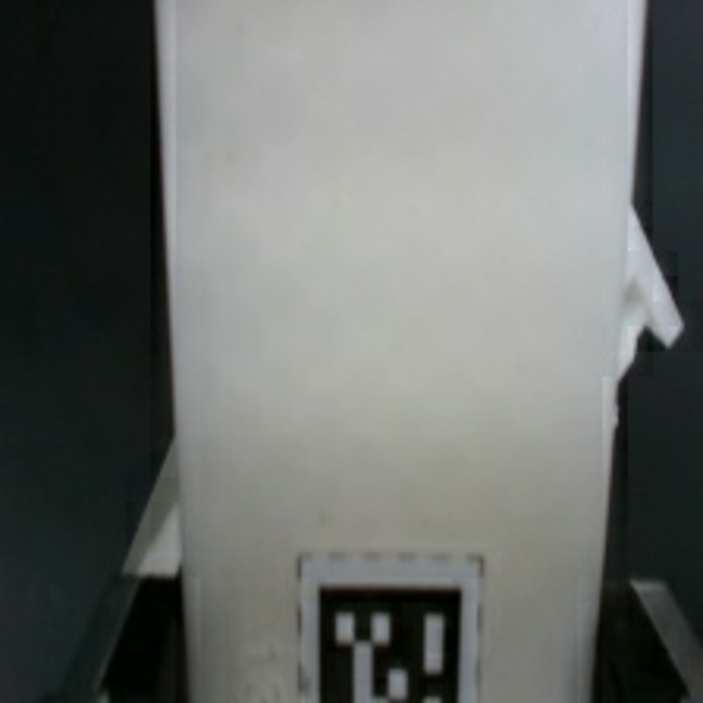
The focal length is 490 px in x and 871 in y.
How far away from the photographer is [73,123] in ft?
0.72

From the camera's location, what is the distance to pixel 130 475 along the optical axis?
9.93 inches

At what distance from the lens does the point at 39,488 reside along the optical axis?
25.1 centimetres

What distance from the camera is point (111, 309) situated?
23.6cm

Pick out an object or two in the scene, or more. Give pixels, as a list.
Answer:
- block [378,284]

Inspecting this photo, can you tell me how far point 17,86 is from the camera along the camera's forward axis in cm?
21.6

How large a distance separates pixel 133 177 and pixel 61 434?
0.278 ft

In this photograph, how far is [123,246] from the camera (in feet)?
0.76

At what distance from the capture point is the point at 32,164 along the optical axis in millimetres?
223

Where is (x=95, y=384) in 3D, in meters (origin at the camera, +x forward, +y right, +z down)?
(0.243, -0.127, 0.011)

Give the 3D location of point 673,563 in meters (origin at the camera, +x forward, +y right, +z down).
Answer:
(0.265, 0.169, 0.065)

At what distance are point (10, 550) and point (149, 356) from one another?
9.9 cm

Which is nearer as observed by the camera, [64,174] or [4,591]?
[64,174]

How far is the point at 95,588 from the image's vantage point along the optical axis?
0.26 m

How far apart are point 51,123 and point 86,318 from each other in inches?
2.01

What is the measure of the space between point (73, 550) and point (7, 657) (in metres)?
0.06
